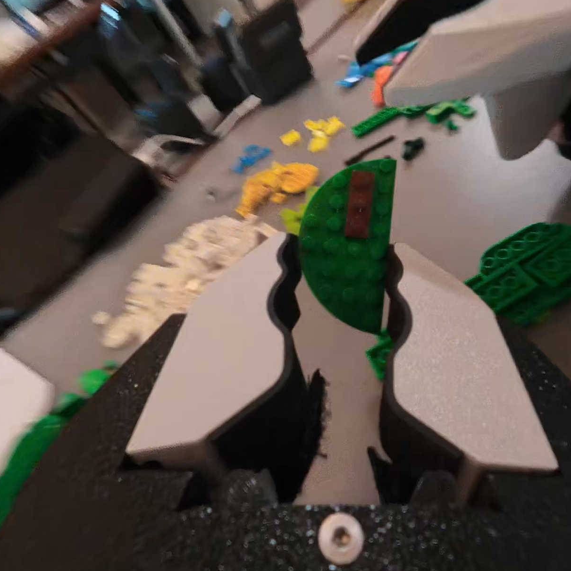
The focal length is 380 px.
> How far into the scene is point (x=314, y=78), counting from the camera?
Its depth is about 451 mm.
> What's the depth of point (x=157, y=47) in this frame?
Around 4611 mm.
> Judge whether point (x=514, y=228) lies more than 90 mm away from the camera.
yes
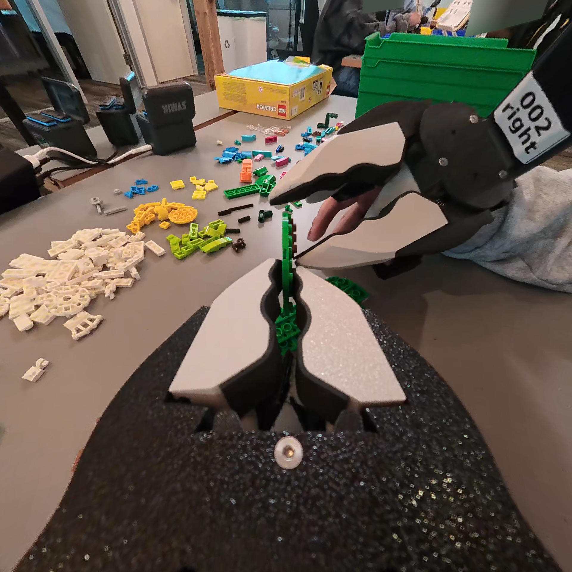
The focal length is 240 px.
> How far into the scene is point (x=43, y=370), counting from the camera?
Its depth is about 164 mm.
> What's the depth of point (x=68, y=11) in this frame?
Around 3147 mm.
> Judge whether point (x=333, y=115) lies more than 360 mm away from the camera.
yes
